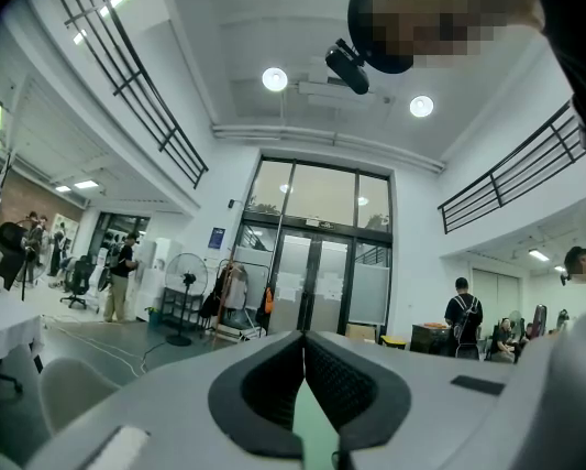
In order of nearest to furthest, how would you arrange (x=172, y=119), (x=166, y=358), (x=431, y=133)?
(x=166, y=358), (x=172, y=119), (x=431, y=133)

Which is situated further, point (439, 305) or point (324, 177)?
point (324, 177)

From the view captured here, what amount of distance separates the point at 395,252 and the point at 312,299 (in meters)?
1.991

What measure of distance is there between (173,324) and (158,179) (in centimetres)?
255.3

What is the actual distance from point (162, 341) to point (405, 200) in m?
5.297

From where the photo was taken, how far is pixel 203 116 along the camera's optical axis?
3.292 metres

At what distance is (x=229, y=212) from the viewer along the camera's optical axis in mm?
3346

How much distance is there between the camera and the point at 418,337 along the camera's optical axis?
2.094m

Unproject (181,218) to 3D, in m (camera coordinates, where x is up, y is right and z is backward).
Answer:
(0.406, -2.484, -3.355)

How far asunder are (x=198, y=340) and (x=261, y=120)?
5203 mm

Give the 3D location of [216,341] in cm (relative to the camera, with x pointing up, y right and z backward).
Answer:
(-176.2, -131.0, -231.3)

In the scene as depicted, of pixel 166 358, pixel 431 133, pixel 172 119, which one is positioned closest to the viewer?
pixel 166 358

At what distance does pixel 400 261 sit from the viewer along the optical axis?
2940 millimetres

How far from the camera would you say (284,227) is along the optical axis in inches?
138.92

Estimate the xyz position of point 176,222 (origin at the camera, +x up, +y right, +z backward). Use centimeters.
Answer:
(31.2, -261.7, -332.7)

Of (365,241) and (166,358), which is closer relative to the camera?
(166,358)

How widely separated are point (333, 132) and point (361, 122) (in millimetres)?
1129

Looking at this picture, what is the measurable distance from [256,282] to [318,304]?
1.274 meters

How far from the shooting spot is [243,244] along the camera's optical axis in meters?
3.470

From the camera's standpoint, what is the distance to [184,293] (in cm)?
250.9

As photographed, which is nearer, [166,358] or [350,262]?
[166,358]

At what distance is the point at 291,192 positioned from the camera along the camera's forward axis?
152.57 inches

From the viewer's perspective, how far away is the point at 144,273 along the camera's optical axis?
8.221ft
